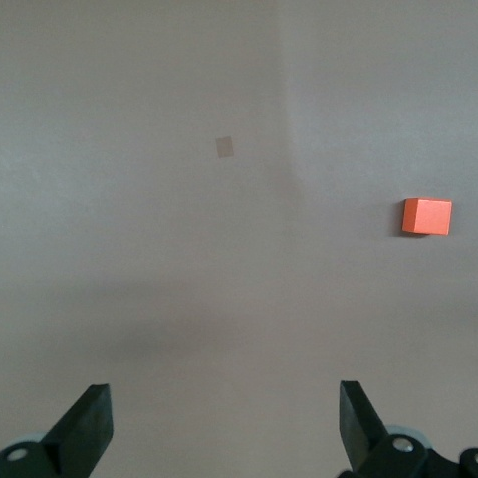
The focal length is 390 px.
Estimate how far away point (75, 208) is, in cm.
59.2
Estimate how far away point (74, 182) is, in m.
0.588
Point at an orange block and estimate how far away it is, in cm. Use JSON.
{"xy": [426, 214], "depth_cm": 54.1}
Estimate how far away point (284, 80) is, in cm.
56.8
